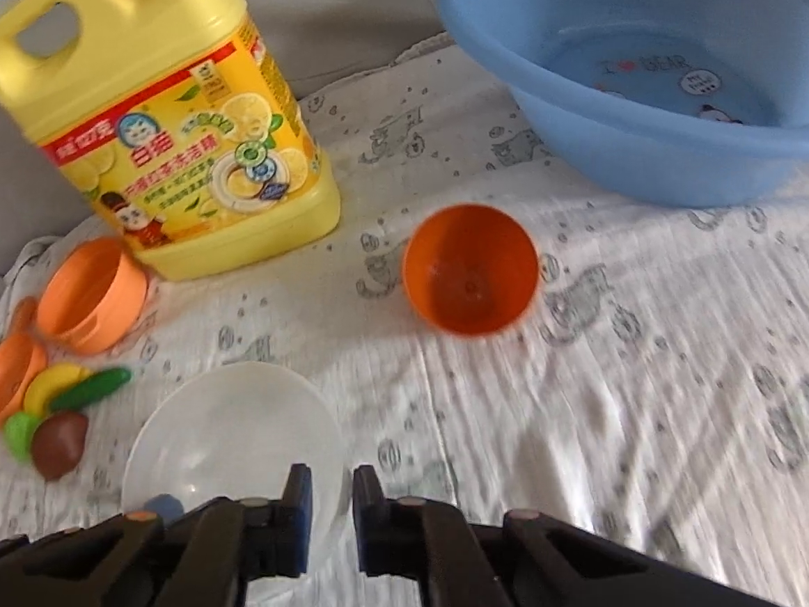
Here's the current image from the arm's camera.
The orange bowl at (472, 264): how wide? Reply in plain English.

The estimated width of the orange bowl at (472, 264) is 6.5 cm.

The yellow jug at (166, 111) to the orange bowl at (472, 264), how far? Reply in plain English.

As the crow flies, the yellow jug at (166, 111) to the orange bowl at (472, 264) is 17.7 cm.

How far away from the viewer does the orange bowl at (472, 264) sit? Reply in plain English.

Relative to the camera, the orange bowl at (472, 264) sits at a depth of 25.4 cm.

What is the depth value of the yellow jug? Reply in plain English.

The depth of the yellow jug is 23.9 cm.

